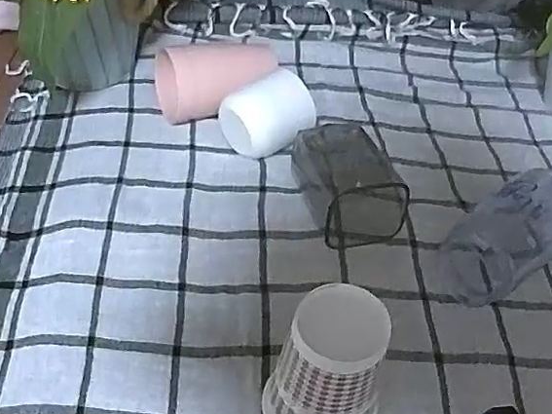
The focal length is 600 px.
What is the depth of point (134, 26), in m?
0.583
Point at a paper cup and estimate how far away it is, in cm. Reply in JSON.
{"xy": [324, 388], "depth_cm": 30.0}
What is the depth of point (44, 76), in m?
0.494
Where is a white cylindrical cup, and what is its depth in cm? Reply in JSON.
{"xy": [265, 115], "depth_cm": 49.1}
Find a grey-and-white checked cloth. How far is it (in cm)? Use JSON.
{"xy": [108, 321], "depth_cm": 41.2}
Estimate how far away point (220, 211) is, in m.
0.483
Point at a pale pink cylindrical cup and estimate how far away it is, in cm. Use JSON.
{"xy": [194, 75], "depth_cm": 51.7}
